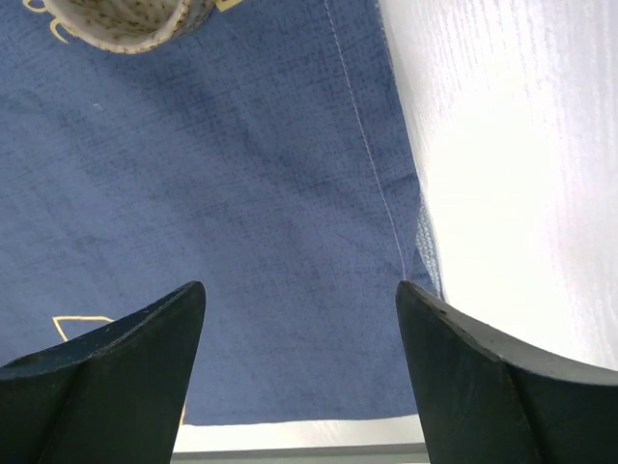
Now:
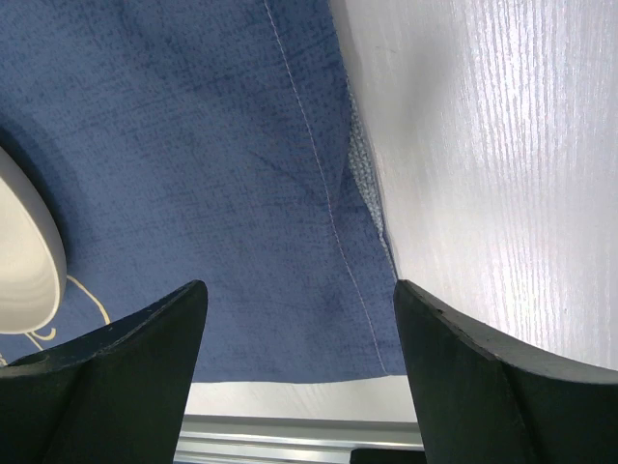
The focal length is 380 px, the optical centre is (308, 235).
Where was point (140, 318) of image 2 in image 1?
on the gripper
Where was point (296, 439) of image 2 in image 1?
out of view
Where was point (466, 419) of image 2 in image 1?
on the gripper
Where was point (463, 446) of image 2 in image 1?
on the gripper
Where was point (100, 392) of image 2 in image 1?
on the gripper
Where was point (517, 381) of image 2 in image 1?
on the gripper
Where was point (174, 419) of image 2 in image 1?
on the gripper
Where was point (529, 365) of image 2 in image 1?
on the gripper
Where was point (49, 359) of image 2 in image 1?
on the gripper
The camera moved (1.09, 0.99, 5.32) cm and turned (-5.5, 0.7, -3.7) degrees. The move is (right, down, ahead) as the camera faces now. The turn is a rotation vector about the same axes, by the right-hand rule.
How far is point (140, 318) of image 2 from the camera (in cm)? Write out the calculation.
Match in image 1: it moves with the camera, so can't triangulate
Depth ~ 10.2 cm
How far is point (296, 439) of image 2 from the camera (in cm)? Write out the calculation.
Match in image 1: out of view, so can't triangulate
Depth ~ 33.7 cm
